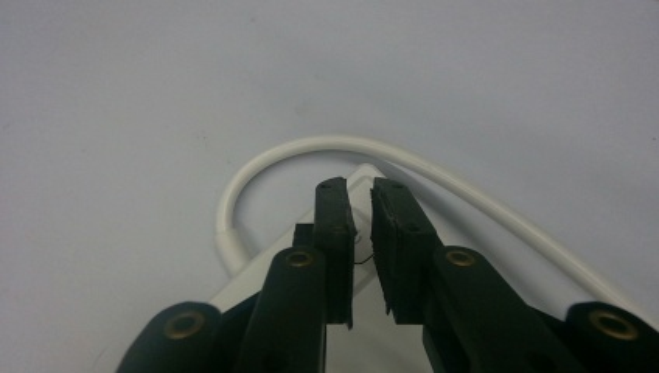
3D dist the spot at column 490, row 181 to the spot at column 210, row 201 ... 12.6 centimetres
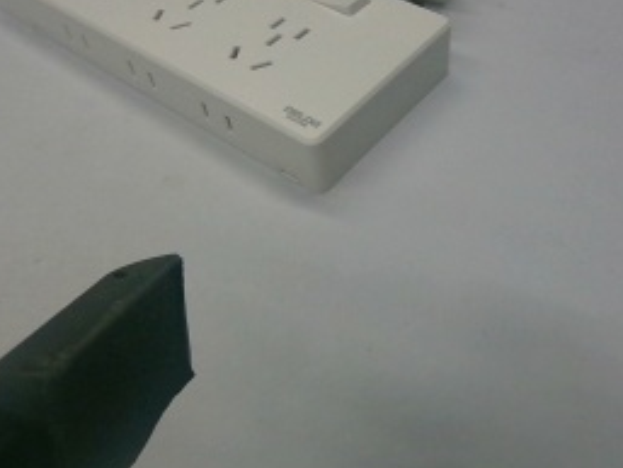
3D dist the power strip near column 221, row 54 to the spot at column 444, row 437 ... 15.6 centimetres
